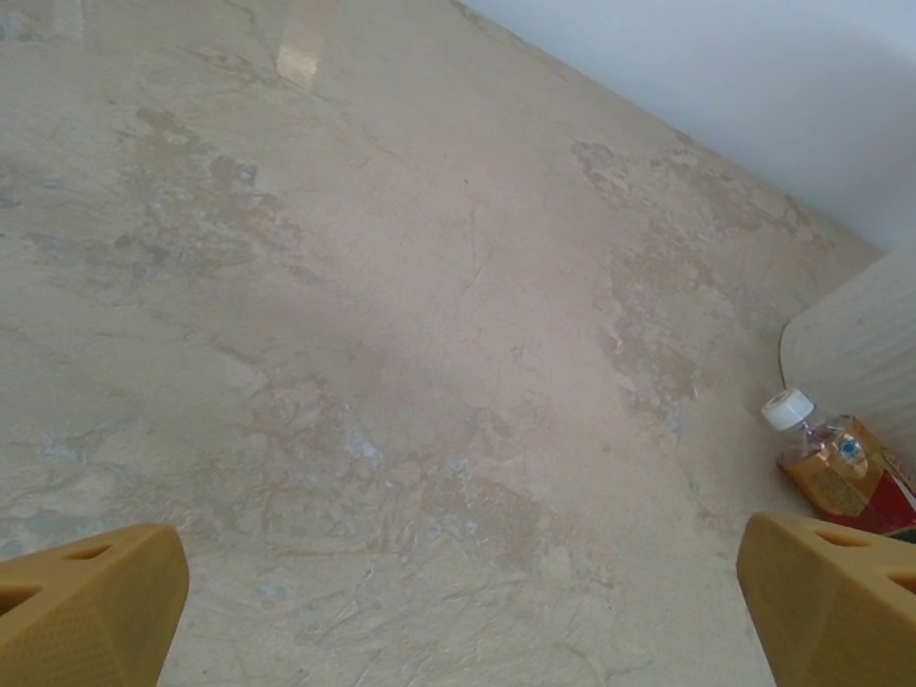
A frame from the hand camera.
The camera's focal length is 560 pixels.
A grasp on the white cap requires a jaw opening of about 3.1 cm.
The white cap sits 39.0 cm from the camera.
